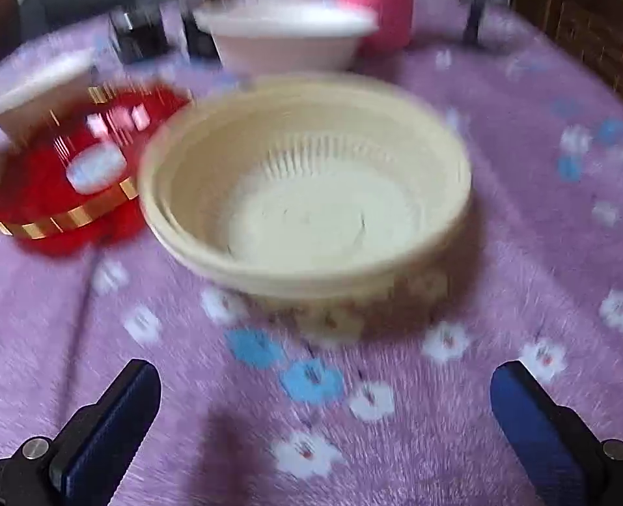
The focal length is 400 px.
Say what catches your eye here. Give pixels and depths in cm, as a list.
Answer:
- cream bowl (312,187): 21.9 cm
- sticker (83,169): 24.8 cm
- white bowl (286,37): 24.3 cm
- purple flowered cloth (560,254): 18.5 cm

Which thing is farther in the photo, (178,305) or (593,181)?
(593,181)

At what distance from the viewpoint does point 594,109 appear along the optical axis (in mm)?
286

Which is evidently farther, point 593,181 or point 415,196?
point 593,181

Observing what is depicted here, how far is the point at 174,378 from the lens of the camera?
15.1 cm

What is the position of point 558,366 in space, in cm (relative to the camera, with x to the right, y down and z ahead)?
(10.6, 5.0, 14.4)

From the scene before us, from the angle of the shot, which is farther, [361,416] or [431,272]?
[431,272]

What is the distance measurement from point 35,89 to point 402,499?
34.9cm

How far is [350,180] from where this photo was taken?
0.221 m

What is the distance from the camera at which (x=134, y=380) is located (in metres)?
0.095

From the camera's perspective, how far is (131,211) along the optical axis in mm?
216

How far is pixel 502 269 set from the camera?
18.0 centimetres

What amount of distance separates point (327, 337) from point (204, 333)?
52 mm

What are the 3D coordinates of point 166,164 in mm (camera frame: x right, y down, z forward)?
(-67, -41, 174)

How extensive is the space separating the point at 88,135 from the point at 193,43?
0.155 m

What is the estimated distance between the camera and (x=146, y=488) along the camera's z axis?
0.119 metres

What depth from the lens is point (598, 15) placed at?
0.743 m

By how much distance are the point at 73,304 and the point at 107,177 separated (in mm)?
102
